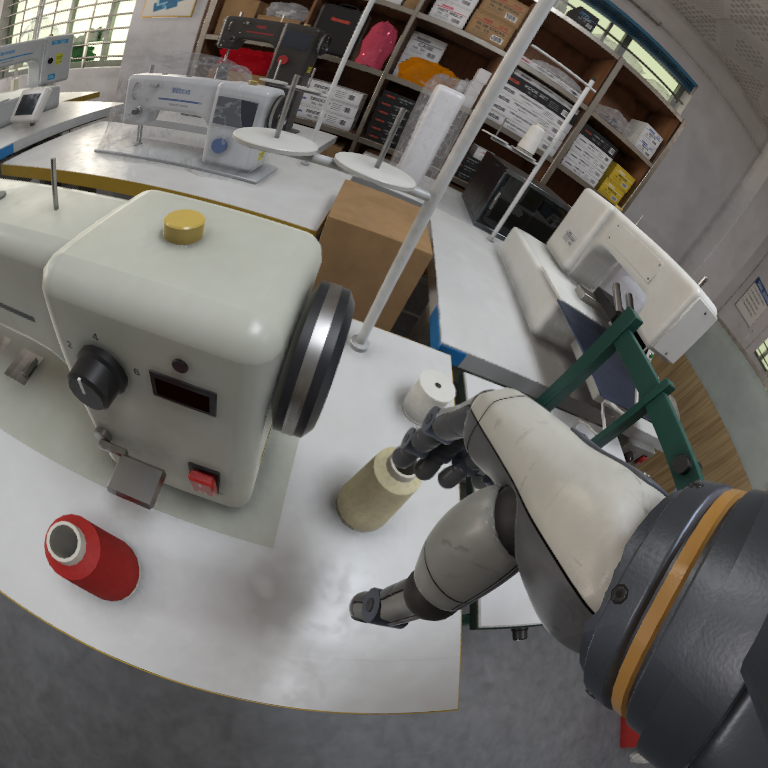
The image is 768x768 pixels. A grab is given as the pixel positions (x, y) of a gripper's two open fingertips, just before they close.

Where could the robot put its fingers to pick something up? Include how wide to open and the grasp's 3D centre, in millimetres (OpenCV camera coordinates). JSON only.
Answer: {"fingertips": [[19, 385], [44, 354]], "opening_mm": 57, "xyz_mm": [-449, -19, 286]}

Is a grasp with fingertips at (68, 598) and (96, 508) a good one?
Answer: Yes

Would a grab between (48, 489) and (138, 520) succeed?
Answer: No

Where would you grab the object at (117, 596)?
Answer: [[68, 594], [99, 513]]

